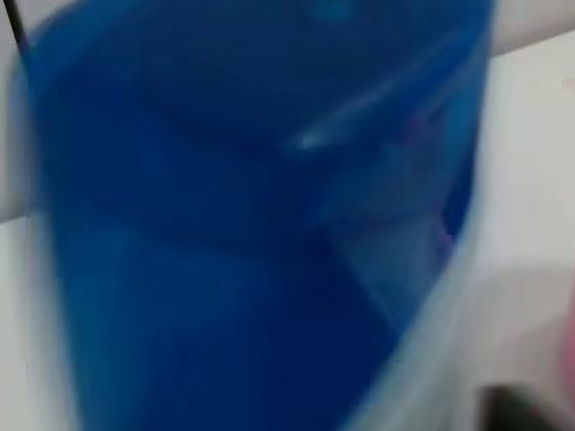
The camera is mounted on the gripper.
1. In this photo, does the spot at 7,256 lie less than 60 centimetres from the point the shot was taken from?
yep
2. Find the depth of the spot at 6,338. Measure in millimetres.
245 millimetres
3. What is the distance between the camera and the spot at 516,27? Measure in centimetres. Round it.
42 centimetres
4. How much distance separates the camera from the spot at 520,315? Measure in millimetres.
266 millimetres
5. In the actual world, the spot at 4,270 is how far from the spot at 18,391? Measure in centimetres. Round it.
6 centimetres
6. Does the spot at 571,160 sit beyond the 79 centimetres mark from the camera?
nope
